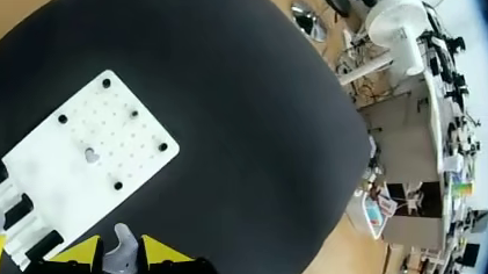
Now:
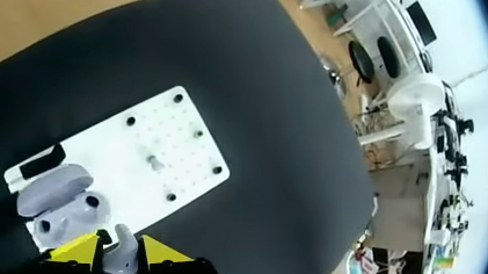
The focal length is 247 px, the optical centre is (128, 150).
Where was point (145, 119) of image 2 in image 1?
[77, 112]
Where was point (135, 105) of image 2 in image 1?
[65, 101]
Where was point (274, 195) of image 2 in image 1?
[239, 160]
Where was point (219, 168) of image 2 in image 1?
[164, 145]
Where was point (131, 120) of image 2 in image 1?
[62, 117]
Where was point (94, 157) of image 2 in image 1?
[37, 161]
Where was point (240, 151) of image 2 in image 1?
[189, 120]
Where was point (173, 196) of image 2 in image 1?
[119, 184]
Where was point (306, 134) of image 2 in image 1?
[268, 85]
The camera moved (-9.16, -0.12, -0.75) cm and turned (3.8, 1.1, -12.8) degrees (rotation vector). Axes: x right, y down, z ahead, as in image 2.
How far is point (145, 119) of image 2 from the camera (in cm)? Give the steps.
Match in image 1: (77, 112)
Lens distortion: small
Without the rotation = (77, 112) rotated by (-3.8, -1.1, 12.8) degrees = (80, 118)
Disparity in x = 80 - 145 = -65 px
Pixels from centre = 80 - 128 = -48 px
Depth = (focal length * move right - pixels from centre * move ahead) / disparity = (247 * (-9.16) - (-48) * (-0.75)) / (-65) = (-2262.52 - 36) / (-65) = -2298.52 / (-65) = 35.4 cm
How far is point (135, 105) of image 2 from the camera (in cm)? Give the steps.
Match in image 1: (65, 101)
Lens distortion: small
Without the rotation = (65, 101) rotated by (-3.8, -1.1, 12.8) degrees = (71, 104)
Disparity in x = 71 - 135 = -64 px
Pixels from centre = 71 - 128 = -57 px
Depth = (focal length * move right - pixels from centre * move ahead) / disparity = (247 * (-9.16) - (-57) * (-0.75)) / (-64) = (-2262.52 - 42.75) / (-64) = -2305.27 / (-64) = 36.0 cm
